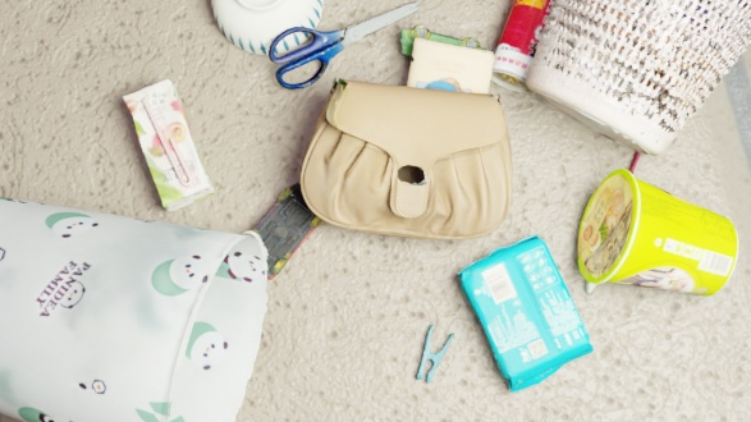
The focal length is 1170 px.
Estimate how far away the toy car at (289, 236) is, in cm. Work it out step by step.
Opposite edges: (297, 184), (271, 279)
Real span across the line of sight ≈ 9.7 cm
Span in the image = sqrt((297 - 271)^2 + (279 - 184)^2) = 98 px
Distance = focal length * real span / span in the image = 1170 * 9.7 / 98 = 115.8 cm
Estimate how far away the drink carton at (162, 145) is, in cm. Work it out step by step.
Opposite edges: (146, 86), (190, 204)
Real span across the line of sight ≈ 12.6 cm
Span in the image = sqrt((190 - 146)^2 + (204 - 86)^2) = 126 px
Distance = focal length * real span / span in the image = 1170 * 12.6 / 126 = 117.0 cm
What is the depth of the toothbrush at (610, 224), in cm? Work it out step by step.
Opposite edges: (633, 153), (602, 273)
Real span across the line of sight ≈ 12.4 cm
Span in the image = sqrt((633 - 602)^2 + (273 - 153)^2) = 124 px
Distance = focal length * real span / span in the image = 1170 * 12.4 / 124 = 117.0 cm
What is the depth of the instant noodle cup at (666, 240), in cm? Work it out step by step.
Opposite edges: (576, 236), (737, 237)
Real span across the line of sight ≈ 15.3 cm
Span in the image = sqrt((737 - 576)^2 + (237 - 236)^2) = 161 px
Distance = focal length * real span / span in the image = 1170 * 15.3 / 161 = 111.2 cm
